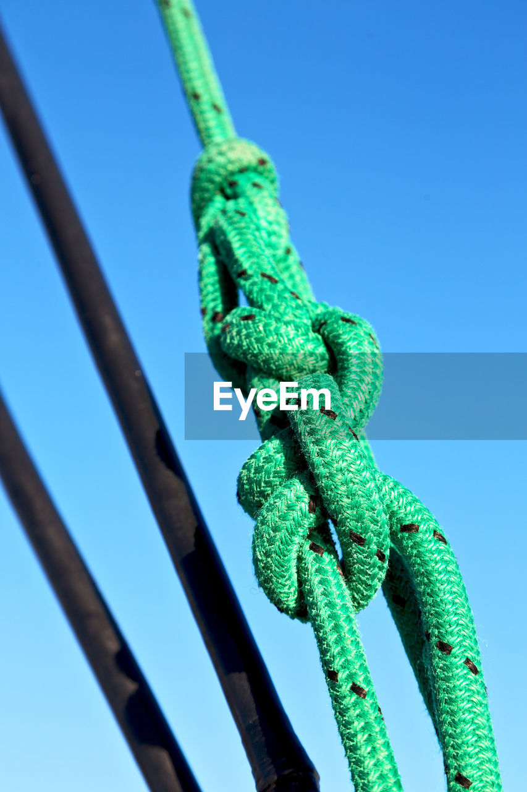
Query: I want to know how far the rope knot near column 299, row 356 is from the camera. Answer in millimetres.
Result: 360 millimetres
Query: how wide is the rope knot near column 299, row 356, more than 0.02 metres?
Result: yes
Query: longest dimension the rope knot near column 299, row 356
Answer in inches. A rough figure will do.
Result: 5 inches
